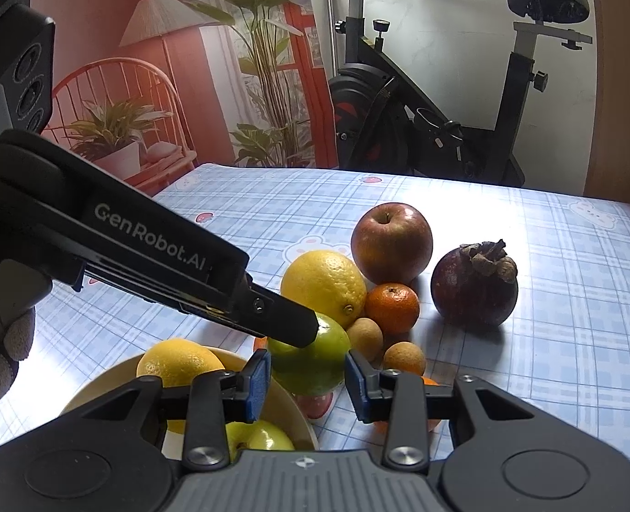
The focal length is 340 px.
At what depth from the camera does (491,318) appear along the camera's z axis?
7.46 inches

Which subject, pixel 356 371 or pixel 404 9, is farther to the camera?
pixel 404 9

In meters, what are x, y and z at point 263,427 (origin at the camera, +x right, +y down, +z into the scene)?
(-0.023, 0.078, 0.140)

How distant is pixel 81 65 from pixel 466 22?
1169 mm

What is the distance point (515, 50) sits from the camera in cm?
61.4

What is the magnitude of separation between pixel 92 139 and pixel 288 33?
0.648 metres

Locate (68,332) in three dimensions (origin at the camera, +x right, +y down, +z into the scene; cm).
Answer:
(-26.1, 7.8, 28.7)

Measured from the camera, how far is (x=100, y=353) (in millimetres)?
258

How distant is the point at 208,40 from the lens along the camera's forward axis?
771 millimetres

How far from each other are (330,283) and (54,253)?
15.4 cm

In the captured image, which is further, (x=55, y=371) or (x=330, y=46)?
(x=330, y=46)

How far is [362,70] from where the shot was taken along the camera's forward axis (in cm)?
101.3

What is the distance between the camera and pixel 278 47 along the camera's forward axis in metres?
0.898

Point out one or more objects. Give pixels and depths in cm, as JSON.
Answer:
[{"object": "lemon", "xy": [179, 360], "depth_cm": 16.9}, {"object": "bowl", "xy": [294, 411], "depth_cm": 16.5}]

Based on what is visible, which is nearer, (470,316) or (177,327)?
(470,316)

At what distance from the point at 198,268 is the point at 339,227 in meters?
0.270

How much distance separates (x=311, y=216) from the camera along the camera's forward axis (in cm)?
38.0

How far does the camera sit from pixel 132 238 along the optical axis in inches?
2.97
